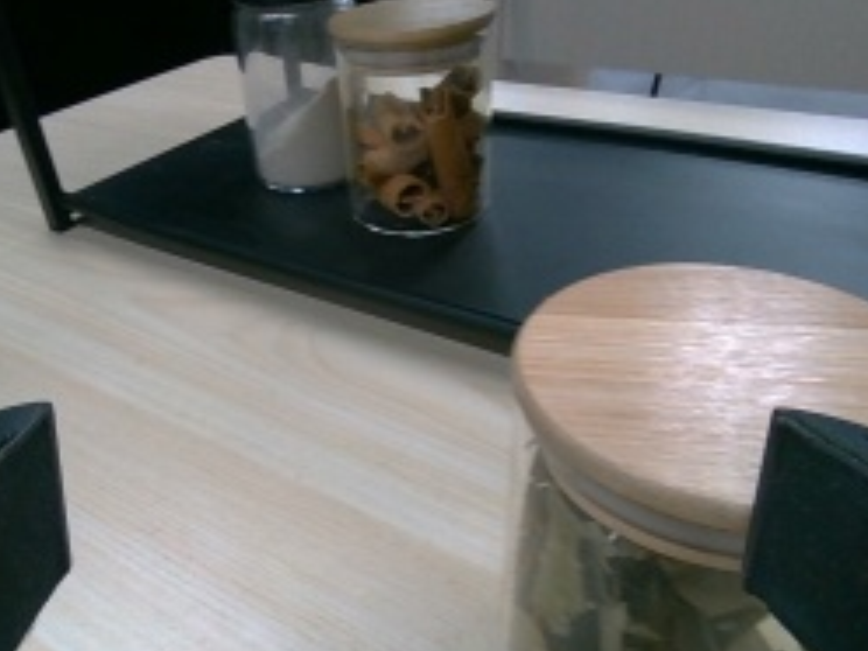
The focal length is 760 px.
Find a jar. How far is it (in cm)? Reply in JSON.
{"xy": [411, 40], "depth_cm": 27.8}
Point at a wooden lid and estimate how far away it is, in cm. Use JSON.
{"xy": [663, 351], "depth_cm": 12.6}
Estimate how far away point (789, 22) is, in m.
1.387
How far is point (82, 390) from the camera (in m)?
0.277
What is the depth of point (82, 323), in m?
0.316
